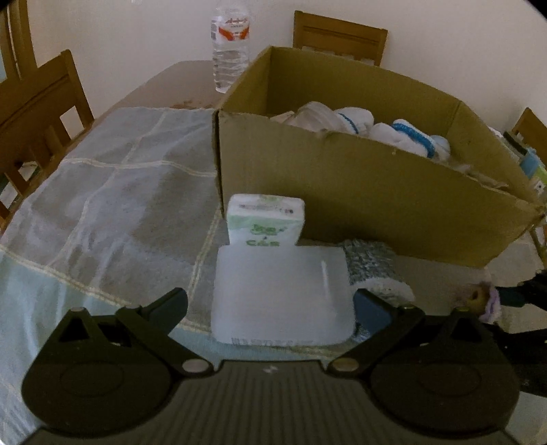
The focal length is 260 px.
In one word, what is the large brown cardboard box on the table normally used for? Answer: Storage
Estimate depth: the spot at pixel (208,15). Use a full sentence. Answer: The spot at pixel (208,15) lies at roughly 29.8 in from the camera.
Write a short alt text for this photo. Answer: Robot gripper near household items and a cardboard box
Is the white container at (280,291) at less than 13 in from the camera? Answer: Yes
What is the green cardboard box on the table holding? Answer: The box is brown, not green; it holds wrapped whitish items.
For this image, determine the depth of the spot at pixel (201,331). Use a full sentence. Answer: Relative to the camera, the spot at pixel (201,331) sits at a depth of 6.3 in.
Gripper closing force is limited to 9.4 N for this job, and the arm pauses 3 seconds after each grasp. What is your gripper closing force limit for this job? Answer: My gripper closing force is limited to 9.4 N.
